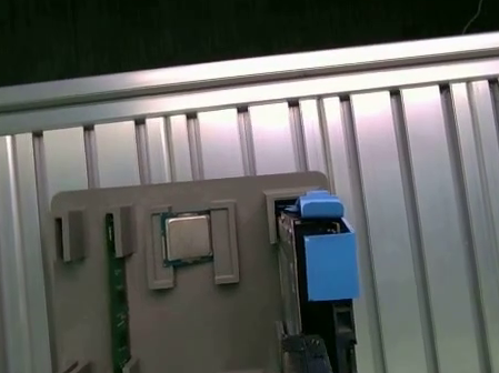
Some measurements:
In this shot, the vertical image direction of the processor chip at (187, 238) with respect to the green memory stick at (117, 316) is up.
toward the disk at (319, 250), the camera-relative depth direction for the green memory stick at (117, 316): closer
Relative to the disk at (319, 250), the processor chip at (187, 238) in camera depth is farther.
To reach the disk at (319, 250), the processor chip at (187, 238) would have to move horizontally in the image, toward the right.
